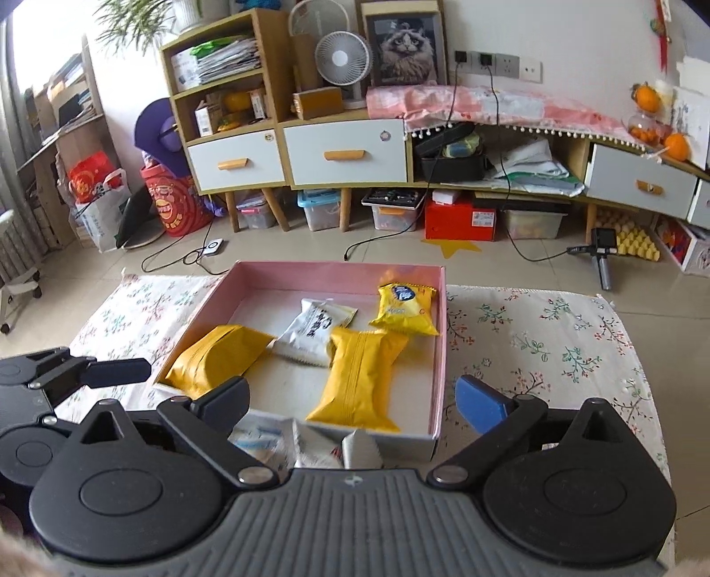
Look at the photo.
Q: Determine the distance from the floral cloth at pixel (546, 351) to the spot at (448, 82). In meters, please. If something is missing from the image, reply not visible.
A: 0.992 m
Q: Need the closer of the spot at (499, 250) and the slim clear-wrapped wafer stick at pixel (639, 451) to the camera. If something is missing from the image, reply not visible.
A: not visible
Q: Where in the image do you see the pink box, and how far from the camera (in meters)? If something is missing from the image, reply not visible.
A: (320, 269), 0.377 m
